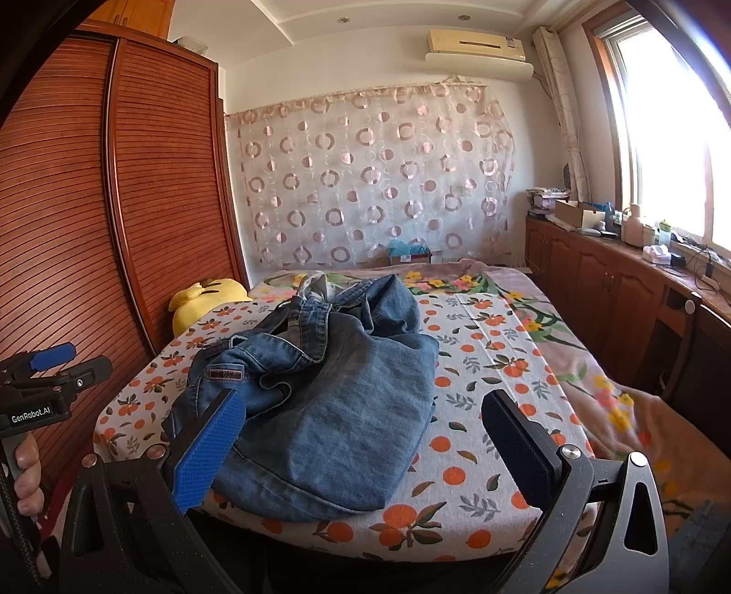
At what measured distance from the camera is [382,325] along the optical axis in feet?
1.23

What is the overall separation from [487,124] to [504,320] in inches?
76.25

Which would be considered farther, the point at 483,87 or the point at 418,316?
the point at 483,87

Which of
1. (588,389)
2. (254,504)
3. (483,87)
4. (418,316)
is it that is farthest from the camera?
(483,87)

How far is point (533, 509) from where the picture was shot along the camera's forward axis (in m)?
0.16

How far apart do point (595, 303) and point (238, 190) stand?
263.7 cm

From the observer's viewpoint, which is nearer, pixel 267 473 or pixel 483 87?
pixel 267 473

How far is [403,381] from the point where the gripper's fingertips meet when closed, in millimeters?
145

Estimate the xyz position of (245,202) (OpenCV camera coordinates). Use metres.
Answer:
(-0.987, -0.919, 2.110)

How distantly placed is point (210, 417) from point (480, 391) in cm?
30.3

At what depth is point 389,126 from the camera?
5.749ft

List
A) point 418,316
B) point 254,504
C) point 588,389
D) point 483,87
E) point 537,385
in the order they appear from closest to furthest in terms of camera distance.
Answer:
point 254,504, point 537,385, point 418,316, point 588,389, point 483,87

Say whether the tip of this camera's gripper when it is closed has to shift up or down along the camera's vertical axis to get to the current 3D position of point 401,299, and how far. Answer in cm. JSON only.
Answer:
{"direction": "up", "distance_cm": 5.4}

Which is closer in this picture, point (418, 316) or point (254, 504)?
point (254, 504)

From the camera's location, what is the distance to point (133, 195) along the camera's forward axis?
67.8cm

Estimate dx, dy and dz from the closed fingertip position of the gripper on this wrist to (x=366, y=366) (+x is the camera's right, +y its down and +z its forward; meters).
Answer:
(0.001, 0.014, 0.136)

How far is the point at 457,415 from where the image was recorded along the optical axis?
28.3cm

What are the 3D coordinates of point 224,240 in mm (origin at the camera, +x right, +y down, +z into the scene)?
(-702, -362, 1286)

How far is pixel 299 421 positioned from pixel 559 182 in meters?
2.48

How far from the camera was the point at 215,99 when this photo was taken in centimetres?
101.4

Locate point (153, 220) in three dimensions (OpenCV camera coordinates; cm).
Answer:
(-77.3, -34.1, 80.1)

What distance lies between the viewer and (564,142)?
144.6cm

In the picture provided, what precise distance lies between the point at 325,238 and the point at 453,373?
1983 mm

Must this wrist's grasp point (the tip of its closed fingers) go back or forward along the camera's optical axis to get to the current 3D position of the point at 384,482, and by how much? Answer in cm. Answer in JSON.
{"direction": "forward", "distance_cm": 7.2}

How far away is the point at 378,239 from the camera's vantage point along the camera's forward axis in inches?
83.79

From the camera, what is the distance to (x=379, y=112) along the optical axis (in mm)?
1710

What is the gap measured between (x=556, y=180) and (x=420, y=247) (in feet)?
4.29
